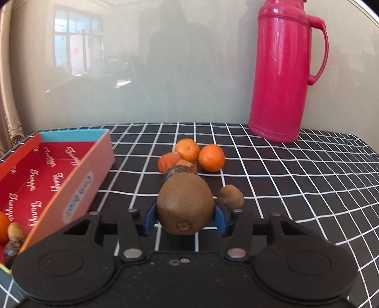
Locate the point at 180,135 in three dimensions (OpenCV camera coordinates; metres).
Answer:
(-0.011, -0.051, 0.360)

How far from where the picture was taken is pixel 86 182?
0.183m

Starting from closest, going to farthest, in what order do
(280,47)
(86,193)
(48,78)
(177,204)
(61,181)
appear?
1. (177,204)
2. (86,193)
3. (61,181)
4. (280,47)
5. (48,78)

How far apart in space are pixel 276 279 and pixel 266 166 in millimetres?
254

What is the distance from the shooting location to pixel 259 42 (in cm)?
29.2

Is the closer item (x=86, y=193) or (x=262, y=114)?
(x=86, y=193)

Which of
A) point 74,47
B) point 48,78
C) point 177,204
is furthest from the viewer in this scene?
point 48,78

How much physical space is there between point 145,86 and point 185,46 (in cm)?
14.1

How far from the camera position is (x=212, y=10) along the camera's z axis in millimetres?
305

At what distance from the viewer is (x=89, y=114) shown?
44.8cm

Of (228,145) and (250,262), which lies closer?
(250,262)

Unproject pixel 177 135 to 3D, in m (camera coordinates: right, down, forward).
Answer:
(-0.017, -0.054, 0.363)

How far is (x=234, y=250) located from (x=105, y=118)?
1.623 ft

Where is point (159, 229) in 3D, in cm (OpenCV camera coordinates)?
(-2.8, 7.0, 17.2)

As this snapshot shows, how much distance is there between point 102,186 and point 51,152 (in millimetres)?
160

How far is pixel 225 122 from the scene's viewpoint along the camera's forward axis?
0.457 meters

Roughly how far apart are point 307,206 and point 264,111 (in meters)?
0.227

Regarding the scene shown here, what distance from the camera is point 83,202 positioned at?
0.576 feet

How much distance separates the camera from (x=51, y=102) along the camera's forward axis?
1.385ft

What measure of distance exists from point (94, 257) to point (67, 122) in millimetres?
559

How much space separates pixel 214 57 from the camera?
0.371 m

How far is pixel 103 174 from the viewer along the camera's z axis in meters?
0.235
